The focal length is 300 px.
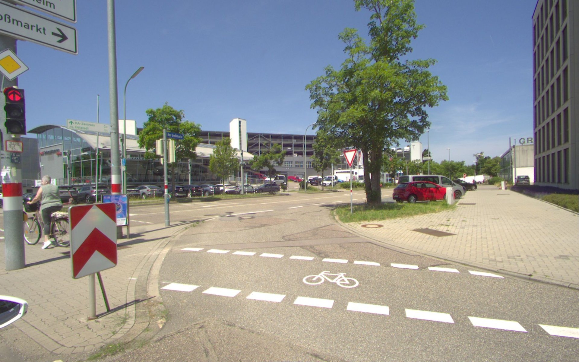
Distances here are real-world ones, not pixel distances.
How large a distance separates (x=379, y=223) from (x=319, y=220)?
8.90ft

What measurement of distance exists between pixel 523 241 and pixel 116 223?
29.3ft

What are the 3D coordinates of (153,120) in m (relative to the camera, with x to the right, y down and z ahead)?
(-11.58, -5.36, 25.14)

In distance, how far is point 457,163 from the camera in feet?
231

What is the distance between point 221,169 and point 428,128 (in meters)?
26.0

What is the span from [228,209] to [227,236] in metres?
9.88

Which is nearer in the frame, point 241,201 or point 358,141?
point 358,141

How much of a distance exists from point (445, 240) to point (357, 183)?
5666 cm

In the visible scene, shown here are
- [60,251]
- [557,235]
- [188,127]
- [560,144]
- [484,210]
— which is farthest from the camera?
[560,144]

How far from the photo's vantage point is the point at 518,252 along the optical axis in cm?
648

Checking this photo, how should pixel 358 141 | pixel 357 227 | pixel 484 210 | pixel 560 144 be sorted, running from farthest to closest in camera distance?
pixel 560 144, pixel 358 141, pixel 484 210, pixel 357 227

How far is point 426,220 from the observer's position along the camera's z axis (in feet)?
37.0

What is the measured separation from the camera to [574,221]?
9.78m

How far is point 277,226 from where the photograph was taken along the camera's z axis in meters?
11.0

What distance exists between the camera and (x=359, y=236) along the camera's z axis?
29.5ft

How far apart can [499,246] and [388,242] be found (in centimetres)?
252

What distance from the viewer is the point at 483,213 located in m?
12.8

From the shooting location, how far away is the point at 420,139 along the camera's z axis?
16540 millimetres

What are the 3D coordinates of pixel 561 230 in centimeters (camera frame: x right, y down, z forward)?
(789, 122, 859)

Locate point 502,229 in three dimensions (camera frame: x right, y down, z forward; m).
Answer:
(6.53, 1.26, 9.09)

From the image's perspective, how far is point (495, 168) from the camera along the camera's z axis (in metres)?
74.1

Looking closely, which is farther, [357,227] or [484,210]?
[484,210]

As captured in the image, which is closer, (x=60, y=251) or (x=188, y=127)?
(x=60, y=251)
